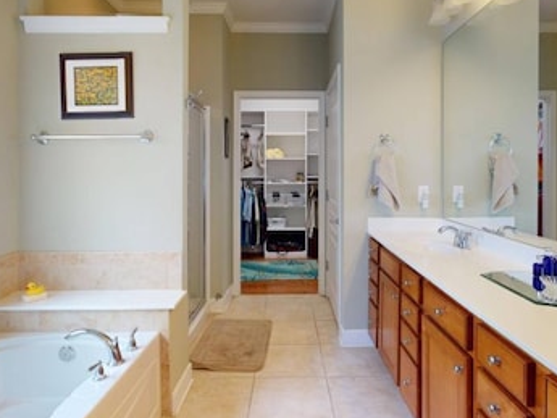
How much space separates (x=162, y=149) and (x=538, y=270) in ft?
6.50

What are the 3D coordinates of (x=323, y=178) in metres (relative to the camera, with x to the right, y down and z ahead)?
(0.48, -0.32, 4.23)

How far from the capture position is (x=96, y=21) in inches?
92.9

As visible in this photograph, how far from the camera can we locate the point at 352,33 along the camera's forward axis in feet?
9.82

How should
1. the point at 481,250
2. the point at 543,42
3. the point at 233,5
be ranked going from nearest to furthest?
the point at 543,42, the point at 481,250, the point at 233,5

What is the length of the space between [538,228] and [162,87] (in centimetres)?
217

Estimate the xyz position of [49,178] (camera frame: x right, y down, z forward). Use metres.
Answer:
(-1.32, -0.17, 2.39)

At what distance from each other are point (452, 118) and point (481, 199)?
647 mm

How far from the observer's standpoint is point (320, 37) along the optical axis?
4.27 metres

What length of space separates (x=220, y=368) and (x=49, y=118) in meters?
1.87

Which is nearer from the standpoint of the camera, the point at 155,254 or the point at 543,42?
the point at 543,42

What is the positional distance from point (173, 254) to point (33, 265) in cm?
82

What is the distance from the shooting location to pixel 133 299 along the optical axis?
7.44 feet

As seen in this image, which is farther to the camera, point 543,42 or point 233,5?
point 233,5

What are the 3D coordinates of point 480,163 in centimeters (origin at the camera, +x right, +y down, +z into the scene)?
(127, -28, 250)

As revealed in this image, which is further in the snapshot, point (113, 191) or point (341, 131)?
point (341, 131)

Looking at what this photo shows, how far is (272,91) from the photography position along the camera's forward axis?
168 inches

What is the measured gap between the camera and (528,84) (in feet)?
6.70

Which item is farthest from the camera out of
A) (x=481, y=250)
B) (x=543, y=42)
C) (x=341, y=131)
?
(x=341, y=131)

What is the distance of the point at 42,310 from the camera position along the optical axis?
84.0 inches

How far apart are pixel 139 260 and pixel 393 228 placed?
1783 mm

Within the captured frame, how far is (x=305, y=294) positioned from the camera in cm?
450

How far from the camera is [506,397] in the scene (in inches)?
45.8
